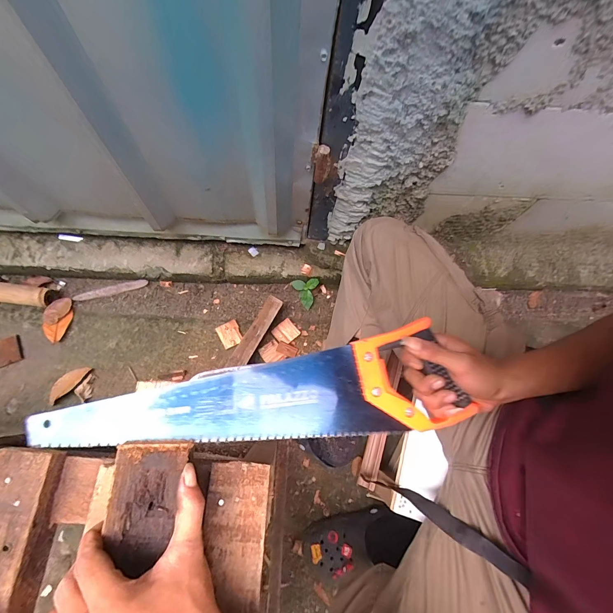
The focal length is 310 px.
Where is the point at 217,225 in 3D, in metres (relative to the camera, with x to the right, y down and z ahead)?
(-0.207, -0.190, 0.711)

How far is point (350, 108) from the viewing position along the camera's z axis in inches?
17.28

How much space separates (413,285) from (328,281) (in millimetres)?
334

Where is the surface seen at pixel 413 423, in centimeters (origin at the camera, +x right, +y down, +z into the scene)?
(11.7, 12.7, 33.2)

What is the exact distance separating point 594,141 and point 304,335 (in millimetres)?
665

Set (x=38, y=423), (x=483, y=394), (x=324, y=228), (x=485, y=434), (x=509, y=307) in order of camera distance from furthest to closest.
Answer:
(x=509, y=307) > (x=324, y=228) > (x=485, y=434) > (x=483, y=394) > (x=38, y=423)

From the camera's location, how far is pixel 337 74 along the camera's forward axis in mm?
398

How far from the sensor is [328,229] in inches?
29.00

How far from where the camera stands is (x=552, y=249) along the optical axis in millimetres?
818

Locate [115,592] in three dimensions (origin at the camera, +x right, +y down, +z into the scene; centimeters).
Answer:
(-12.6, 18.8, 20.0)

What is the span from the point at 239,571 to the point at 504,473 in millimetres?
316

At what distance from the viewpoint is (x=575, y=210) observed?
0.688m

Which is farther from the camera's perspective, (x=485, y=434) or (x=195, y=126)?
(x=195, y=126)

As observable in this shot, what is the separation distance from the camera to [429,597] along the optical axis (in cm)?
34.5

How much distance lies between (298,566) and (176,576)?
54.8cm

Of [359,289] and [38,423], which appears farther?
[359,289]

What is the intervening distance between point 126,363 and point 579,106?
99.2cm

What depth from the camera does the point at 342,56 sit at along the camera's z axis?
0.376 metres

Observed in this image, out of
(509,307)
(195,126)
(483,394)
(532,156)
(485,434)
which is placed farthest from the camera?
(509,307)

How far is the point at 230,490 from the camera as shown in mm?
295

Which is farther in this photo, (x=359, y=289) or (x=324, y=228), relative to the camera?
(x=324, y=228)

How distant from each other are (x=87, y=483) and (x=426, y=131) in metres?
0.631

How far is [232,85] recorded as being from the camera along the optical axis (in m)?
0.405
